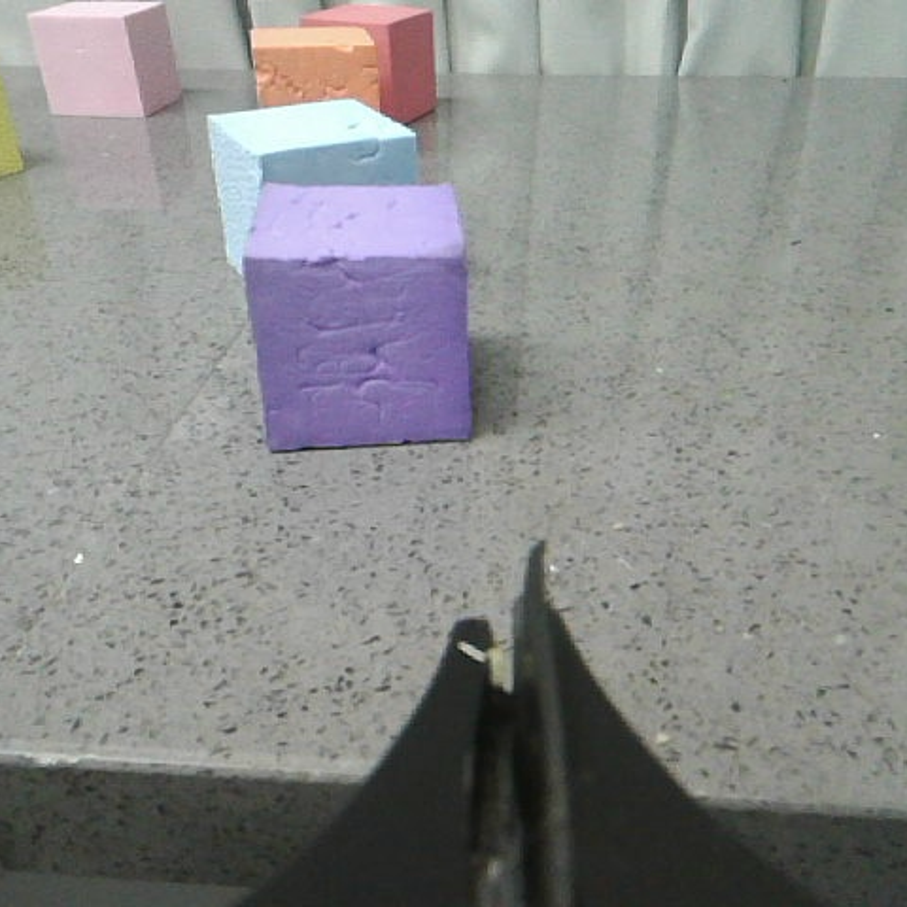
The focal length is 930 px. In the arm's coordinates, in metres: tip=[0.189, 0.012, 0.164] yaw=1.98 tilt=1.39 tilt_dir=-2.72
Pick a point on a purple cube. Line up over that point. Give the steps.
Purple cube: at (361, 312)
Spot straight below the gripper: below the picture
Gap right in the picture ≈ -0.039 m
Gap up in the picture ≈ 0.147 m
Picture right, in the arm's axes = (cos(yaw), sin(yaw)) = (cos(1.98), sin(1.98)) = (-0.398, 0.917)
Picture up, in the arm's axes = (-sin(yaw), cos(yaw)) = (-0.917, -0.398)
Move = gap right × picture right + gap up × picture up = -0.039 × (-0.398, 0.917) + 0.147 × (-0.917, -0.398) = (-0.119, -0.094) m
Target = tip + move = (0.189, 0.012) + (-0.119, -0.094) = (0.070, -0.082) m
Length of the move = √((-0.119)² + (-0.094)²) = 0.152 m
Already lined up (within 0.02 m)? 0.152 ≥ 0.02, so no
